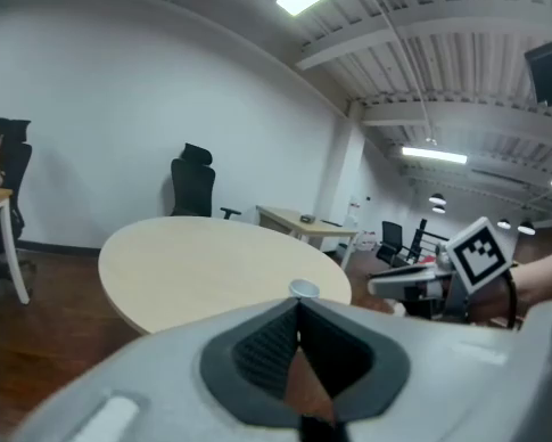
distance from camera to pixel (x=149, y=270)? Tell me briefly.
Looks like 39 centimeters.
How far do you reckon pixel (x=149, y=270) is from pixel (x=187, y=99)? Tell me briefly.
Looks like 157 centimeters.
Tell me by how much pixel (x=320, y=100) is farther from the camera than pixel (x=232, y=248). Tell me briefly.
Pixel (x=320, y=100) sits 141 centimeters further back.
Tell me how far it is between pixel (x=311, y=263) and pixel (x=194, y=228). Tell me briefly.
About 57 centimeters apart.
how far is it pixel (x=320, y=100) to pixel (x=295, y=182)
Tell me briefly.
127 centimeters or so.
depth from camera for pixel (x=187, y=99)
Tell me briefly.
About 127 centimeters.
